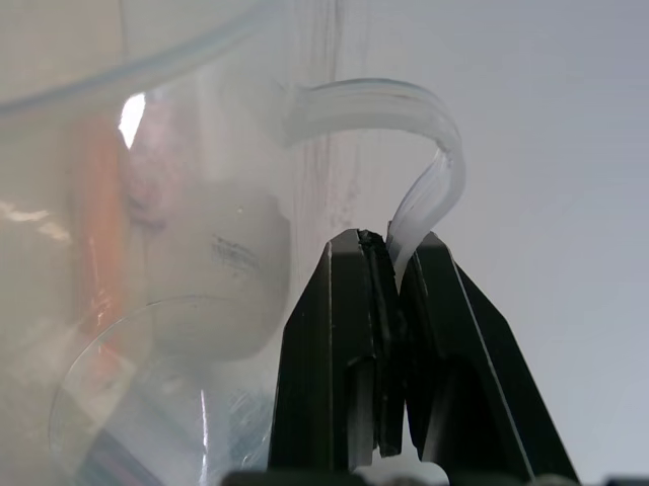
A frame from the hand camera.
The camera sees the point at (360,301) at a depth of 2.4 in.
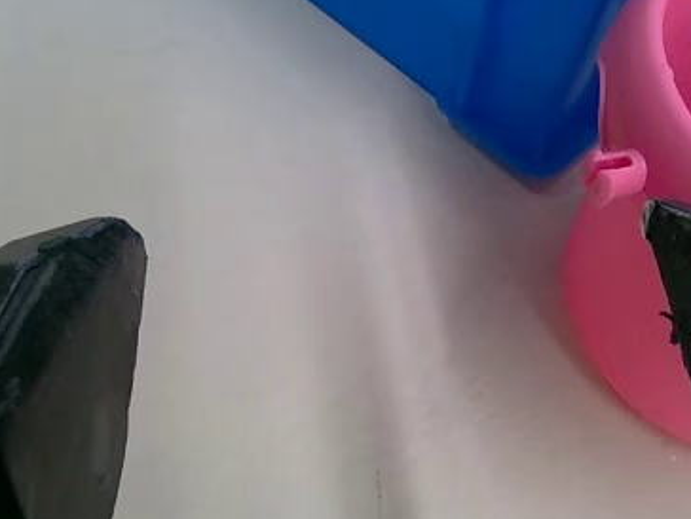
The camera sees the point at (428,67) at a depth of 9.7 in.
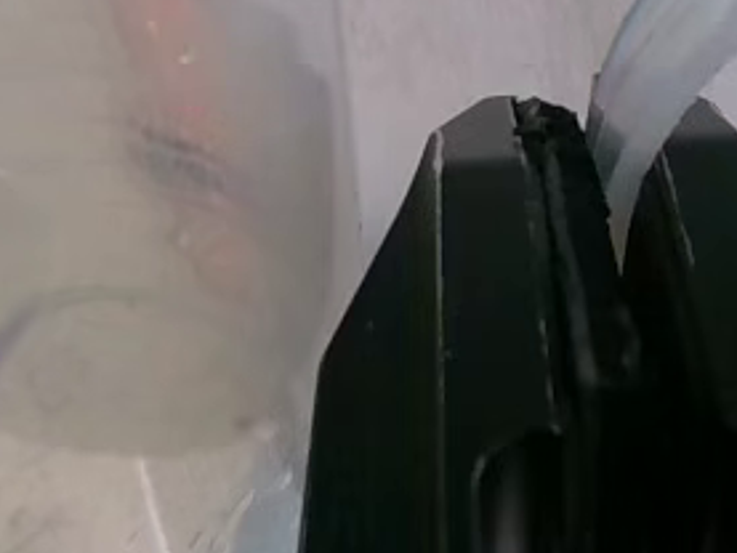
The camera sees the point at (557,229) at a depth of 2.6 in.
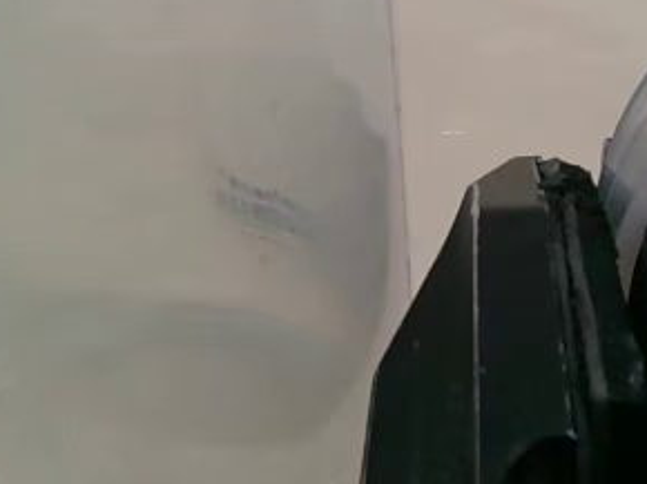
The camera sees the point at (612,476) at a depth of 2.4 in.
